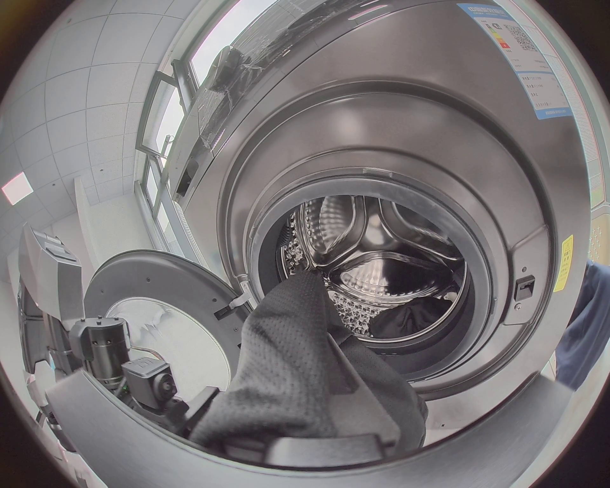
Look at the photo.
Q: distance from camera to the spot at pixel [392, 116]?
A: 9.3 cm
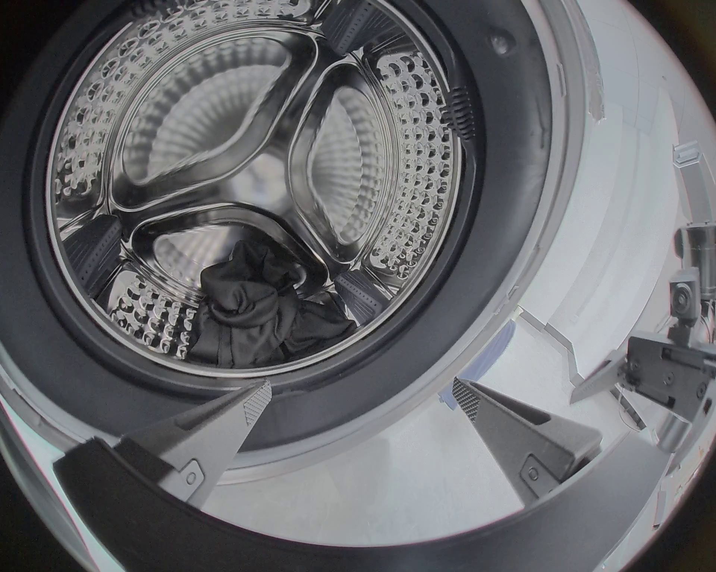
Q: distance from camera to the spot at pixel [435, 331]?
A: 16.8 cm
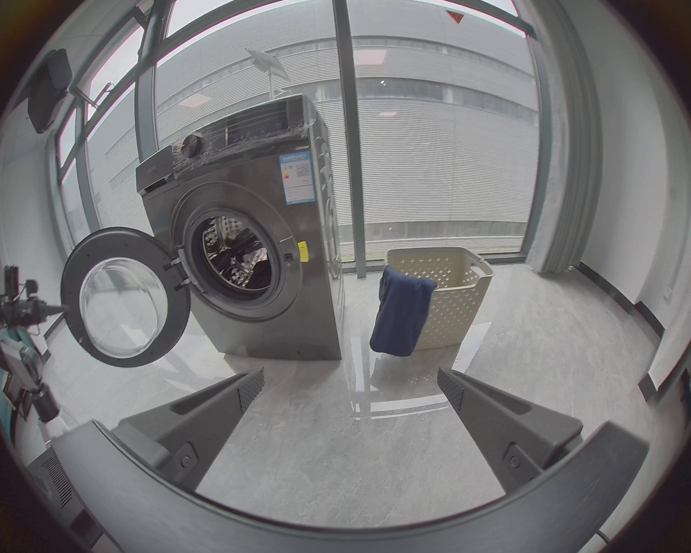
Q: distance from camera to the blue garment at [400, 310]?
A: 55.4 cm
